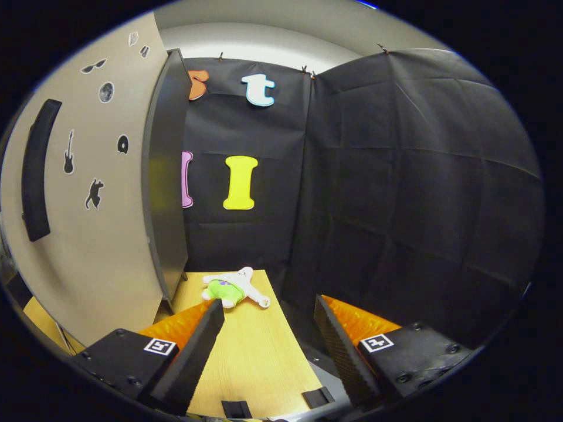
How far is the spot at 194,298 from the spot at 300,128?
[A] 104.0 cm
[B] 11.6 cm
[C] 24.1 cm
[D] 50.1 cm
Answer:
[A] 104.0 cm
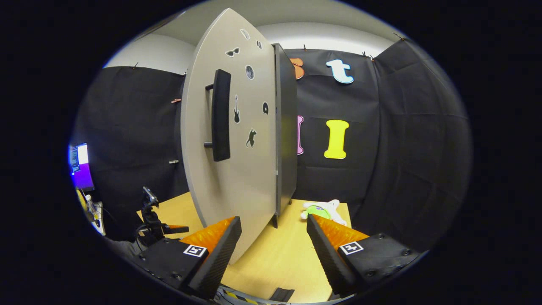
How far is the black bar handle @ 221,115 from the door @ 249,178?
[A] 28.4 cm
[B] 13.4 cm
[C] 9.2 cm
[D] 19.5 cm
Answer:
[D] 19.5 cm
